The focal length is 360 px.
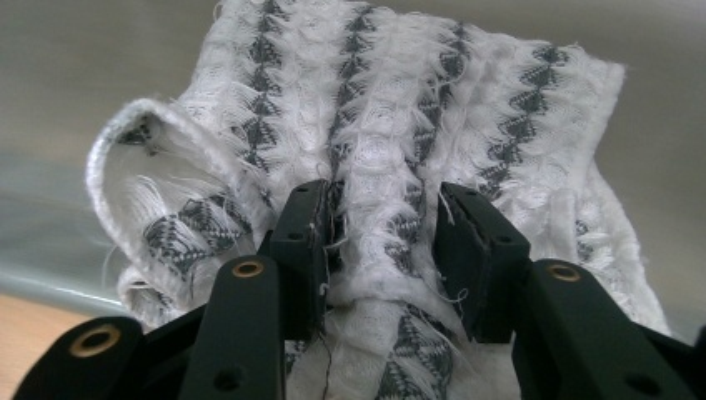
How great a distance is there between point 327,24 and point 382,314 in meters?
0.104

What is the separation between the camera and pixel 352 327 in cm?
8.1

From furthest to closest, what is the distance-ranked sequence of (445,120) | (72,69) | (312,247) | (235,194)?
(72,69) → (445,120) → (235,194) → (312,247)

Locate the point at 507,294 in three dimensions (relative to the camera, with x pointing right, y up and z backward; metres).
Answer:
(0.031, -0.019, -0.073)

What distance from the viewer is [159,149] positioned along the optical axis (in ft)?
0.310

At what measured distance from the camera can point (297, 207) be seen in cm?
8.6

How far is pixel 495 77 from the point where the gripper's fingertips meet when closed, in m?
0.062

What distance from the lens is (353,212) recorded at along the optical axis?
0.313 feet

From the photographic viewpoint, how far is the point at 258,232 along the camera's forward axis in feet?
0.310

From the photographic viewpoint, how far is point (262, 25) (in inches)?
5.06

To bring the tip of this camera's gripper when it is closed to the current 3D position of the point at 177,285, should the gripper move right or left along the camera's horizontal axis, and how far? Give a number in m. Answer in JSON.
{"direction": "left", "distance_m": 0.051}

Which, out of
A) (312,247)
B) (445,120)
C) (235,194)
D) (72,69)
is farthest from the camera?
(72,69)

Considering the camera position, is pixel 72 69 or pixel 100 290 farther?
pixel 72 69

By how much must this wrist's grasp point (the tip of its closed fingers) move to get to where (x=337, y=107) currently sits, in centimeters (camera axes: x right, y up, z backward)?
(-1.4, 3.6, -0.3)

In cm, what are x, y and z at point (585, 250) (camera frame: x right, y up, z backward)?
(6.4, -1.4, -9.9)

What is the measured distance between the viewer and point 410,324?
0.265 ft

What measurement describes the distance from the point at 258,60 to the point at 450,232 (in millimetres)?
85

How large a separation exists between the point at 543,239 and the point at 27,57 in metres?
0.206

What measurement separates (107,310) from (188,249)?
0.92 inches

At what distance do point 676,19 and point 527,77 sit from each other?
0.140m

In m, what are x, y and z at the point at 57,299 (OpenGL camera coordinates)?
(-0.083, -0.028, -0.101)

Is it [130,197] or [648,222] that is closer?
[130,197]

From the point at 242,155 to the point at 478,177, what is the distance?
6.9cm

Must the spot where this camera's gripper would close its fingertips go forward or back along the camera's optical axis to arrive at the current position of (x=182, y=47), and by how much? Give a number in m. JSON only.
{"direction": "forward", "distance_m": 0.045}

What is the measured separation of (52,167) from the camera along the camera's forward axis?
0.404 ft

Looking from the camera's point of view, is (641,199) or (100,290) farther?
(641,199)

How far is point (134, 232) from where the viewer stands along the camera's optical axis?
0.290 feet
